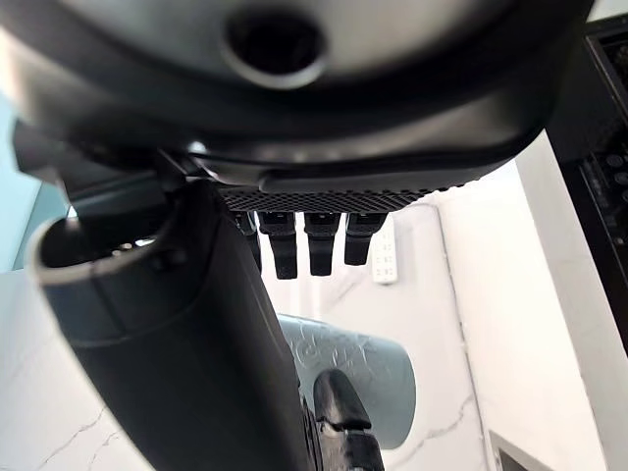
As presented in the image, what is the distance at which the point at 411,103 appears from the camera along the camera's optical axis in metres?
0.049

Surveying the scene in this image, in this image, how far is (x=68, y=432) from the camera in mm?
690

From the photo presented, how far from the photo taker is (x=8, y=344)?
2.674 feet

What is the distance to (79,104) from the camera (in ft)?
0.147

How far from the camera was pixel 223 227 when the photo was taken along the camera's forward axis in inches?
2.45

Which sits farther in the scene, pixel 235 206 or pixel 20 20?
pixel 235 206

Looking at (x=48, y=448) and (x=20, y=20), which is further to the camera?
(x=48, y=448)

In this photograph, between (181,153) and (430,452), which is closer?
(181,153)

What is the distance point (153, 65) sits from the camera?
0.043m

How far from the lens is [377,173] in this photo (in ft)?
0.201

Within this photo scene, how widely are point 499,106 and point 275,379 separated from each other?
72mm

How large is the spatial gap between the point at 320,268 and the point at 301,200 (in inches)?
3.52

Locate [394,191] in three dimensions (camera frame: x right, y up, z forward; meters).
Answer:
(0.020, 0.013, 0.072)

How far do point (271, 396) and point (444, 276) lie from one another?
25.03 inches

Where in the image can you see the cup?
(368,378)

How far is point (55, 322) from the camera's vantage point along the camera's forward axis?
4.5 cm

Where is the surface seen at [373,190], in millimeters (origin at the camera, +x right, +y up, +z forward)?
(14, 13, 71)

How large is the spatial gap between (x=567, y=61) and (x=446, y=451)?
0.675 metres
